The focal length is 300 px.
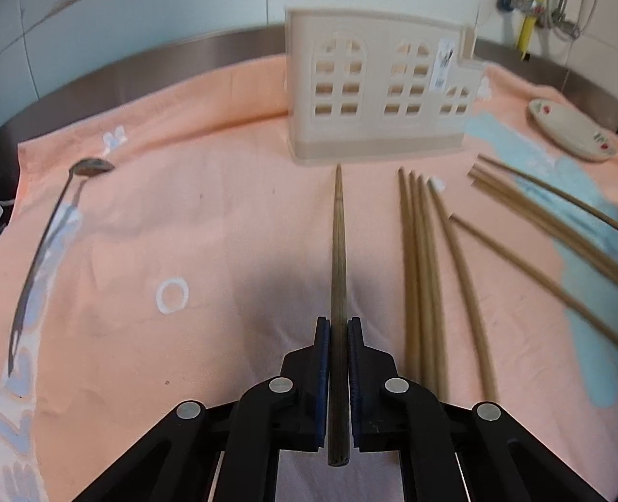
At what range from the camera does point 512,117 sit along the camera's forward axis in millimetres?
371

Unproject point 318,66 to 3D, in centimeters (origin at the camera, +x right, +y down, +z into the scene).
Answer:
(0.4, -14.3, 20.0)

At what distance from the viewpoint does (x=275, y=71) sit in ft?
0.980

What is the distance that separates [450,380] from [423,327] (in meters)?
0.036

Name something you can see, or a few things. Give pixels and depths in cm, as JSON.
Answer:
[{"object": "beige utensil holder", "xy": [380, 87], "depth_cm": 21.8}]

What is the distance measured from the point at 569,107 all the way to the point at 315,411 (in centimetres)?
66.8

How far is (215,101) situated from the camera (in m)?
0.298

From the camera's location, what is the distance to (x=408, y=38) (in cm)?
18.3

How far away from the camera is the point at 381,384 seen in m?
0.075

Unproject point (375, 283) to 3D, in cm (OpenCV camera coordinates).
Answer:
(4.1, 2.0, 18.3)

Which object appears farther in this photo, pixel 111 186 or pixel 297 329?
pixel 111 186

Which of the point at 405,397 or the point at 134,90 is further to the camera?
the point at 134,90

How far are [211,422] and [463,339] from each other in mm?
147

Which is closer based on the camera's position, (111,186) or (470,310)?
(470,310)

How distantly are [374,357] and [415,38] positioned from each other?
233 millimetres

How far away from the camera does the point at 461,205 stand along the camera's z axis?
0.230m

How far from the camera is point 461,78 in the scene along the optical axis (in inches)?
8.67

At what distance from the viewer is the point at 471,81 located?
225mm
